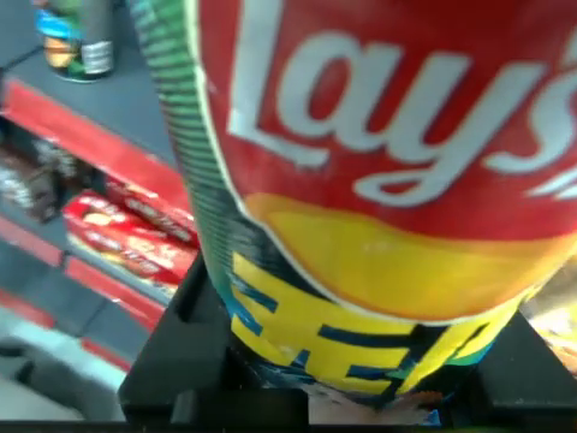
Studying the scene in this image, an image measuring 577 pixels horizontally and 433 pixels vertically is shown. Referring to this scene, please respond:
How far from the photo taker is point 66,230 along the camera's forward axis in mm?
765

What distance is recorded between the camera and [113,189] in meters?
0.724

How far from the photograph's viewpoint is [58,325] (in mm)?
1059

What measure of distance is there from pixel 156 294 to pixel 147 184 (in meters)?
0.378

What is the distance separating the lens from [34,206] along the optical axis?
71.6 centimetres

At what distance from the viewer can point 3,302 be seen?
1061mm

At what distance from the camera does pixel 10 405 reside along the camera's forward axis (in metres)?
1.026

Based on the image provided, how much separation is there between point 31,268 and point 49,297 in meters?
0.101

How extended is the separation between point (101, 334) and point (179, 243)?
0.548m

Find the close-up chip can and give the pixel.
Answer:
(399, 181)

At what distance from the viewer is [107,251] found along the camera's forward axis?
0.720 metres

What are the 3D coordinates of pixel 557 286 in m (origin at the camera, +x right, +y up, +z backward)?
(0.267, -0.070, -0.382)

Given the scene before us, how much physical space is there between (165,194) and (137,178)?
1.35 inches

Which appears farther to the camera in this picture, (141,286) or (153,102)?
(141,286)

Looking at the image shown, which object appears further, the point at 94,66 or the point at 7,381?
the point at 7,381

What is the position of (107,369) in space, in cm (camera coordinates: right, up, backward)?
(-51.5, -43.6, -113.0)

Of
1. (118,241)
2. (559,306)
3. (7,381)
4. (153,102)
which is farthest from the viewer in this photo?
(7,381)

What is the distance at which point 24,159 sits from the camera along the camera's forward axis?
663 millimetres
